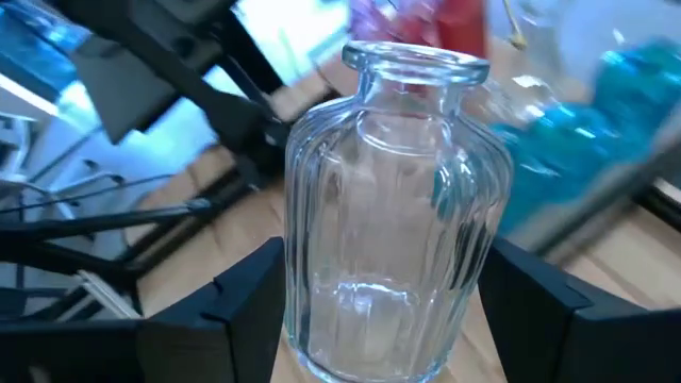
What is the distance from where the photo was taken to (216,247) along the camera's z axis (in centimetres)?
64.8

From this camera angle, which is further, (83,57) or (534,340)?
(83,57)

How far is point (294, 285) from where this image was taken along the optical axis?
0.091 m

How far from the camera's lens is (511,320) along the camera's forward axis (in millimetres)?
82

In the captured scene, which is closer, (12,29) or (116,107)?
(116,107)

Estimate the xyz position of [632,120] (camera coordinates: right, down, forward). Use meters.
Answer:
(0.230, -0.058, 0.276)

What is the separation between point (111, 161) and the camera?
237.3 centimetres

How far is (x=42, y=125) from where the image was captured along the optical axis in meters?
2.942

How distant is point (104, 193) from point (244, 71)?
73.95 inches

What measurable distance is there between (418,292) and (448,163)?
0.033 meters

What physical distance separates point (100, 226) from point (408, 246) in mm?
625

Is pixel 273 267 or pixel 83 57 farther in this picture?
pixel 83 57

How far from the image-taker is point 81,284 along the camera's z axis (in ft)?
1.955

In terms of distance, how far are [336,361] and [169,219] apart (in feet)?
1.996

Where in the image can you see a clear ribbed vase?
(385, 213)

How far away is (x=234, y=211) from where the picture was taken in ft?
2.201

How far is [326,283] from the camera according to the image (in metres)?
0.085

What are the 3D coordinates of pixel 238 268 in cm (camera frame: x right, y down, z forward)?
(-2.5, 1.8, 8.0)
